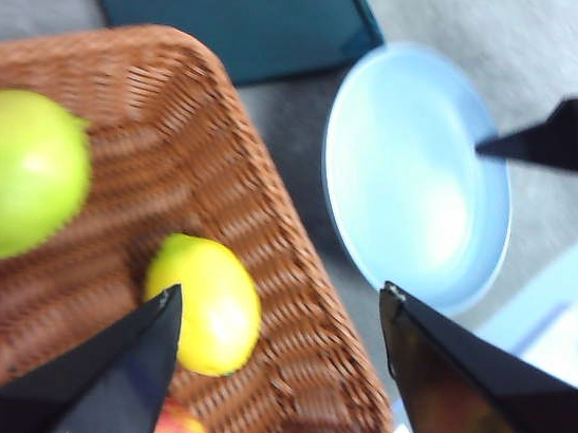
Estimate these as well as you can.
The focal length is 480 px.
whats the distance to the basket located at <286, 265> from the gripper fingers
Around 16.4 centimeters

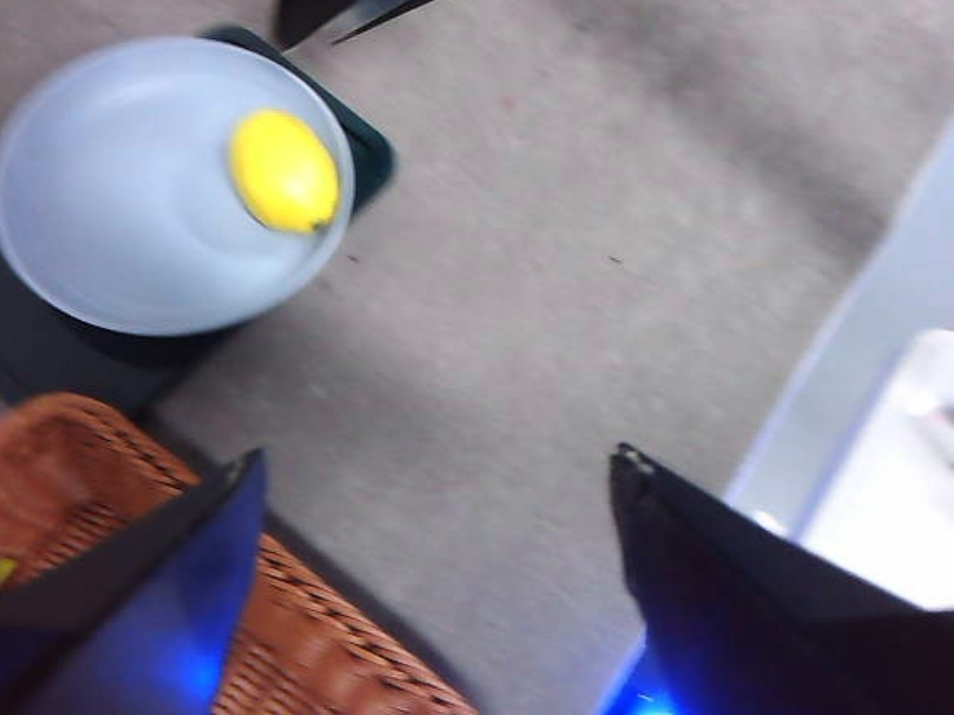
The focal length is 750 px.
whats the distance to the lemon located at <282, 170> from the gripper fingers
Around 32.2 centimeters

